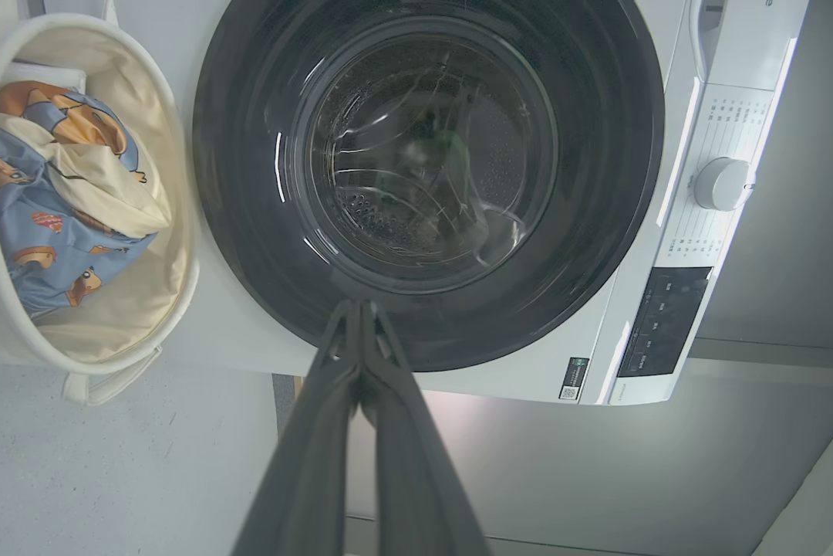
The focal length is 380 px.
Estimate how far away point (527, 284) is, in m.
0.438
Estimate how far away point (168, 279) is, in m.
0.430
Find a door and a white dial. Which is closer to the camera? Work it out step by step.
Door: pixel (418, 178), depth: about 45.9 cm
White dial: pixel (721, 183), depth: about 38.6 cm
Depths: 38.6 < 45.9
Closer: white dial
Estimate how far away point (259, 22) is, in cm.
36.9
